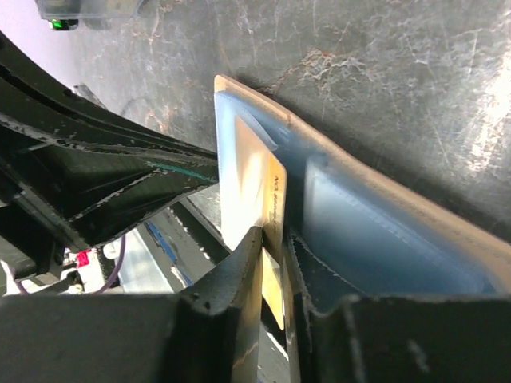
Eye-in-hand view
The gap from the gripper tips to the gold card near (254, 183) is around 2cm.
